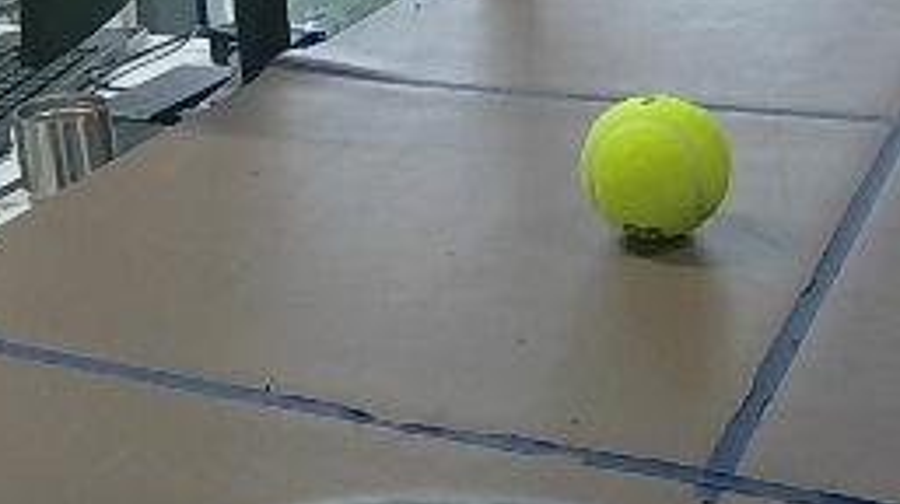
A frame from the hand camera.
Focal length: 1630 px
Teleop here, how wide is the tennis ball so I can set the jaws (metres)? Use a full sentence.

The tennis ball has a width of 0.066 metres.

I want to know how far the tennis ball is from the camera. (in metres) Use a full sentence.

The picture puts the tennis ball at a depth of 0.730 metres.

